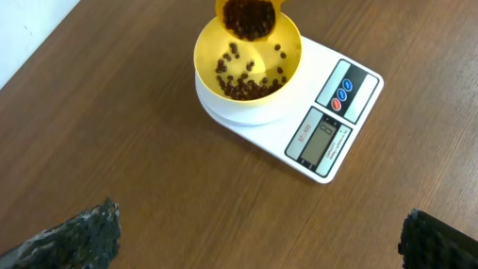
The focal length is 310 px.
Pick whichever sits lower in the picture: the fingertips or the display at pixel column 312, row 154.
In the picture, the fingertips appear lower than the display at pixel column 312, row 154.
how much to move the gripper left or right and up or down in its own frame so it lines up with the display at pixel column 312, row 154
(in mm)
In gripper coordinates, pointing the fingers straight at the display at pixel column 312, row 154 calls for a shift of 54 millimetres right and 122 millimetres down.
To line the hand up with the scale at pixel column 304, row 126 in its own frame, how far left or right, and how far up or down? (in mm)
Aligning the claw with the scale at pixel column 304, row 126 in gripper coordinates takes 45 millimetres right and 98 millimetres down.
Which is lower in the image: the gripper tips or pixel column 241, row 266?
In the image, pixel column 241, row 266 appears lower than the gripper tips.
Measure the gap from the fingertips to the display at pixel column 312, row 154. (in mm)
That's about 264 millimetres.
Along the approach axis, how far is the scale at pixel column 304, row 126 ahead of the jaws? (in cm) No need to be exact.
25 centimetres forward.
